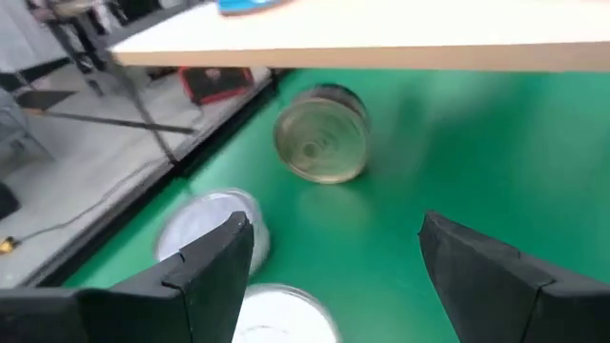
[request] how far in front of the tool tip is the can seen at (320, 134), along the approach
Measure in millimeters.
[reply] 176mm.
